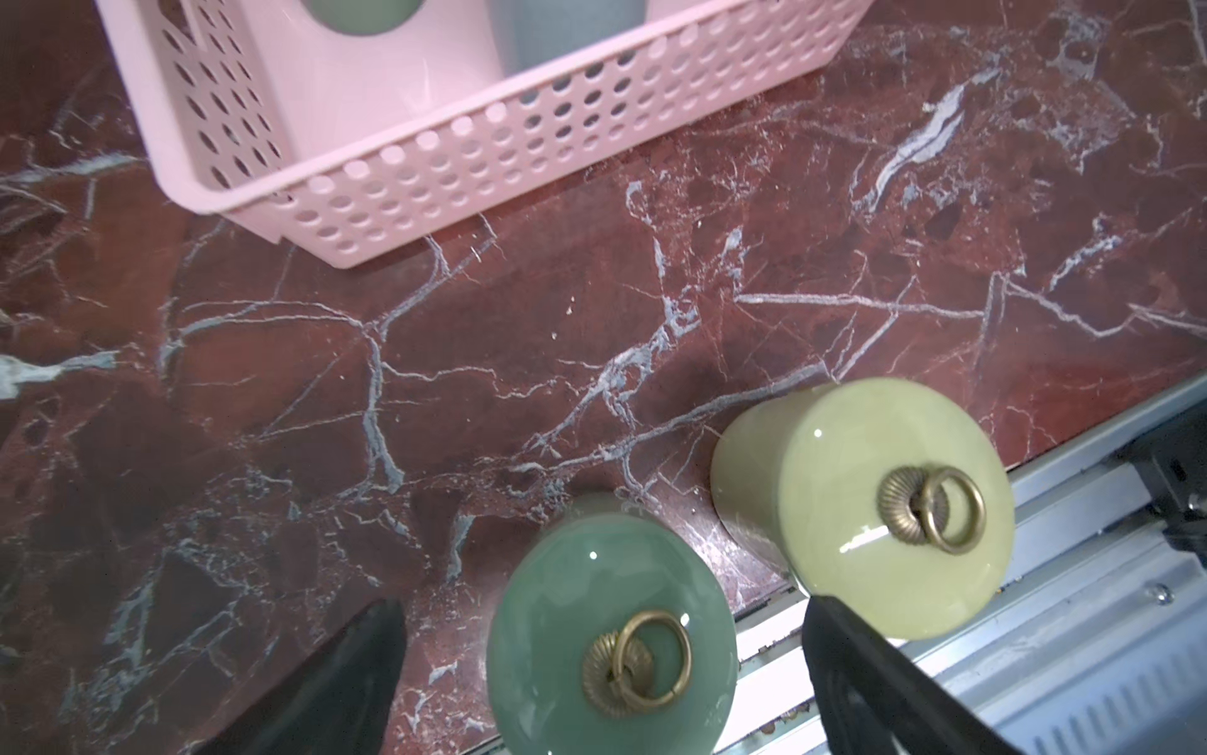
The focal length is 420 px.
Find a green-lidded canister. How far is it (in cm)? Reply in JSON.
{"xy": [613, 599], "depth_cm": 12.6}
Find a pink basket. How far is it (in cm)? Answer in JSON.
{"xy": [253, 116], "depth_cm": 20.5}
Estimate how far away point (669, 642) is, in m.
0.125
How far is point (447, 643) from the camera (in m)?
0.209
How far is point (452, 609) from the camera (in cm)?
21.1
